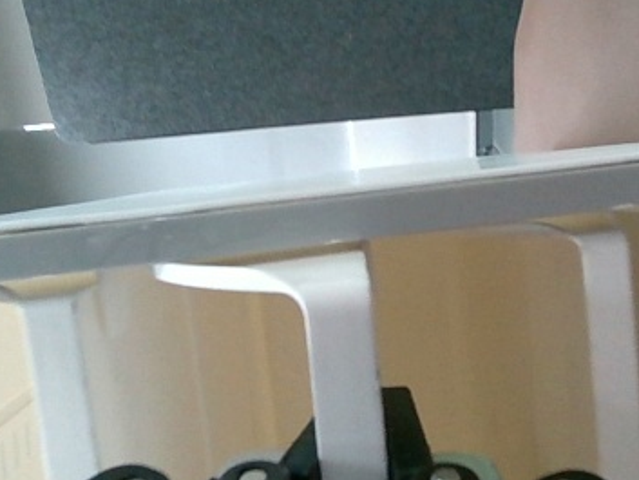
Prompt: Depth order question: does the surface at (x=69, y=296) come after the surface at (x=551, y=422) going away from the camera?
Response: no

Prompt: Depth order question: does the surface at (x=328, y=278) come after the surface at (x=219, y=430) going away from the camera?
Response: no

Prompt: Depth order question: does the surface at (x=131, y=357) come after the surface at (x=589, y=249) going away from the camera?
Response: yes

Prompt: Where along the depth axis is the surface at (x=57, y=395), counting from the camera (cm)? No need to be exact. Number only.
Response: 17

